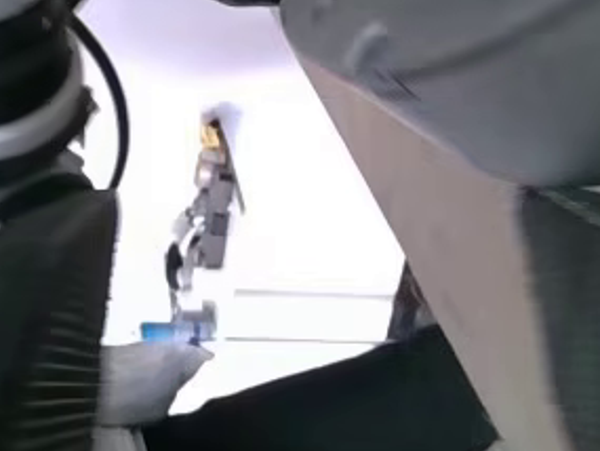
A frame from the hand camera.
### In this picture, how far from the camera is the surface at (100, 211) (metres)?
~0.093 m

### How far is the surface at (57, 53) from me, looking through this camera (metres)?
~0.223 m

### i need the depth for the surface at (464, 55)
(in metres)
~0.081 m

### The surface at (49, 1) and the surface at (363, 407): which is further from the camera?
the surface at (363, 407)

